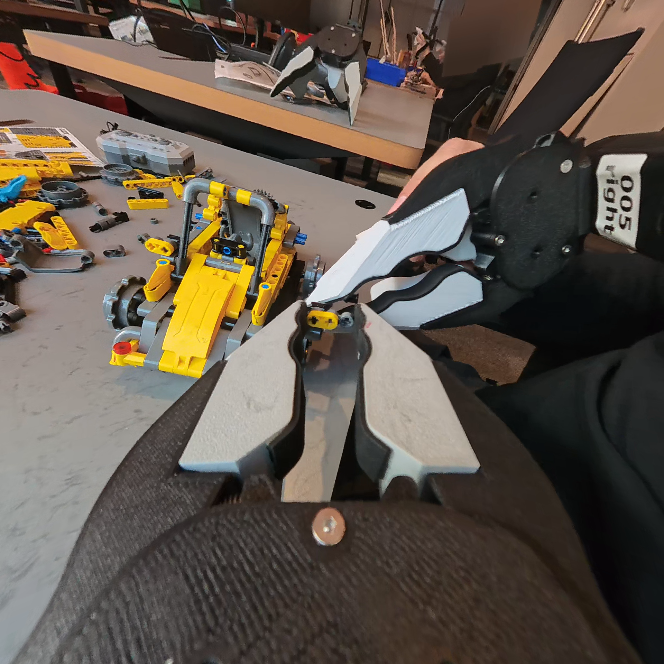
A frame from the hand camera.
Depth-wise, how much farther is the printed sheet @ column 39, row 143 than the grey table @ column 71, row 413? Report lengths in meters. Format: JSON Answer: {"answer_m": 0.225}
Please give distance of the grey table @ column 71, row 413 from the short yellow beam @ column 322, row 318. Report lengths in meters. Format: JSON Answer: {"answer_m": 0.148}
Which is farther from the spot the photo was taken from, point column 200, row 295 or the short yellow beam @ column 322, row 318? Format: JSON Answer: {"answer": "point column 200, row 295"}
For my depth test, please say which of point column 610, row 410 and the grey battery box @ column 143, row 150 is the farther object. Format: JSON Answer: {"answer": "grey battery box @ column 143, row 150"}
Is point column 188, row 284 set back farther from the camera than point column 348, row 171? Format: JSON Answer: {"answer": false}
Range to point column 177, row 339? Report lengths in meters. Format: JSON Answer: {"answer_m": 0.155}
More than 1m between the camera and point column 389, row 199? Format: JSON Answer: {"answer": false}
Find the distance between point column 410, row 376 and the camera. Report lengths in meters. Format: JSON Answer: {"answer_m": 0.088}
